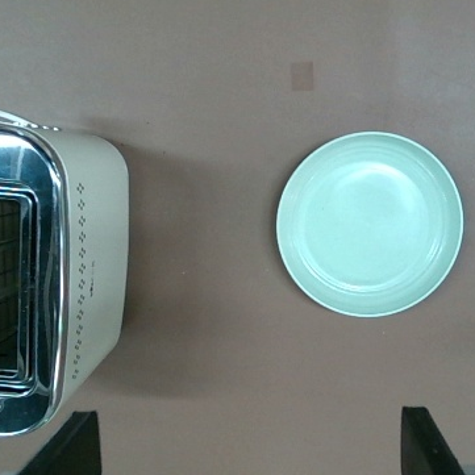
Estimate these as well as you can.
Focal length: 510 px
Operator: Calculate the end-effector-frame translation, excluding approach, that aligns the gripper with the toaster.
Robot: 6.9 inches left and 2.6 inches up, then it's aligned.
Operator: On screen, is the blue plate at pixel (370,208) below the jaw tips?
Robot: No.
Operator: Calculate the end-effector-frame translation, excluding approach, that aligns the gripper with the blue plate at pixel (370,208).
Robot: 4.0 inches right and 1.9 inches up, then it's aligned.
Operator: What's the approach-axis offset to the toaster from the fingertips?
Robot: 8.6 inches forward.
